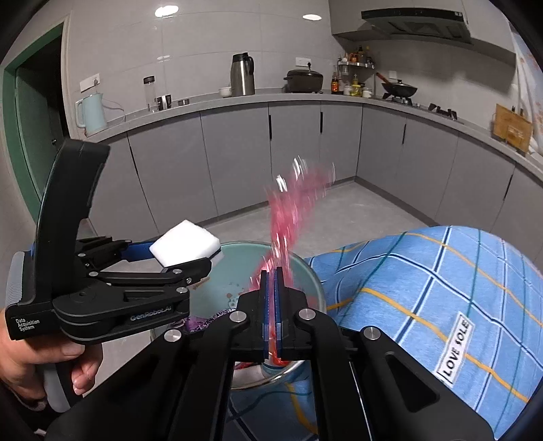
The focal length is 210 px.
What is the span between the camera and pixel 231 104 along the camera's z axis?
3.164ft

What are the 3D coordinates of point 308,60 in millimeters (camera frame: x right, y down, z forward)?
(369, -1515, 1511)

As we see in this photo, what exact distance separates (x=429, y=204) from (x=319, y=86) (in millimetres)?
1186

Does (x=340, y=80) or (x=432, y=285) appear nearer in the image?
(x=432, y=285)

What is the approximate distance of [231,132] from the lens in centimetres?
106.5

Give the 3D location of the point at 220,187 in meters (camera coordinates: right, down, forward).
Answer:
(-0.292, -0.208, 1.217)

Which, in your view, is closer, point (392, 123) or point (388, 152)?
point (392, 123)

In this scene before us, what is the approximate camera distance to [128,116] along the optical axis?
3.708 ft

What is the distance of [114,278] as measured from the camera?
0.100 metres

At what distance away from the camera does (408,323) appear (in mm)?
170

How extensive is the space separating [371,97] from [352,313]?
5.951 feet

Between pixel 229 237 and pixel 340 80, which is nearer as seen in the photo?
pixel 229 237

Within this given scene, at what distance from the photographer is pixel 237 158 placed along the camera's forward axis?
1170mm

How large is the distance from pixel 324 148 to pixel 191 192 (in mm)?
972

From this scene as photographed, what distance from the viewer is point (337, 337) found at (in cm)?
6.5

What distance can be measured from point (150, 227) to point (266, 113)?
3.145 feet

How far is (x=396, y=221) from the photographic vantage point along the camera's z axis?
1306 mm

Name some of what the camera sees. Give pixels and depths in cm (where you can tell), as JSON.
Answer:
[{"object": "red transparent wrapper", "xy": [292, 210]}, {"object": "steel thermos", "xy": [242, 75], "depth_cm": 92.4}]
